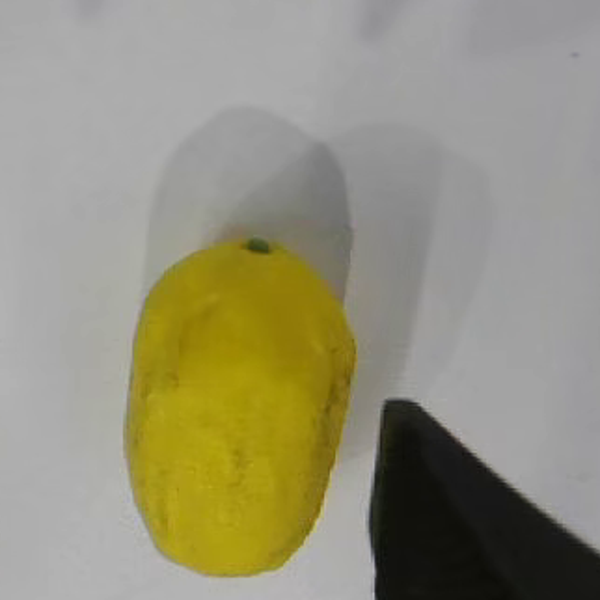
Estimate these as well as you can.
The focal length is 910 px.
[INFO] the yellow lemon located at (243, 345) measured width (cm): 4.1
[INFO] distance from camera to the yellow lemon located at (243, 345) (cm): 16.3
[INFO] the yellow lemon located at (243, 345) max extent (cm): 6.4
